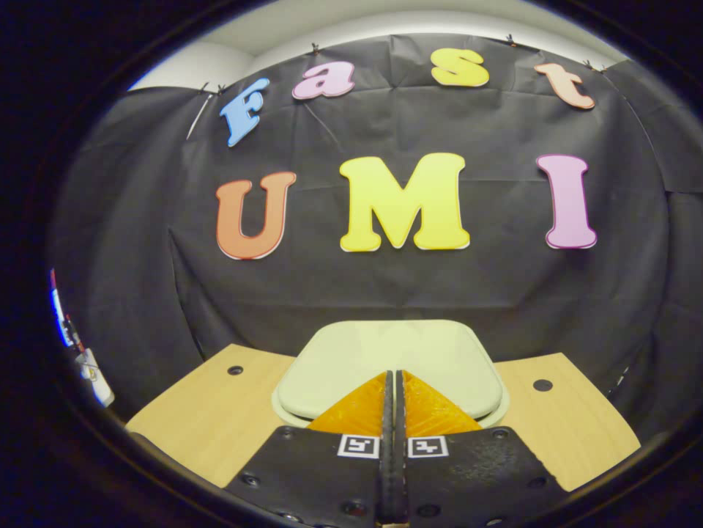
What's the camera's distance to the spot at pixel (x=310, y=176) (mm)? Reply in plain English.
It's about 646 millimeters away.
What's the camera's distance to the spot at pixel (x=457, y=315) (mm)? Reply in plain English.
It's about 567 millimeters away.
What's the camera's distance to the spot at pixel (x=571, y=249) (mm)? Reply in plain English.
It's about 406 millimeters away.
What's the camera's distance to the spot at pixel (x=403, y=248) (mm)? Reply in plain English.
It's about 606 millimeters away.
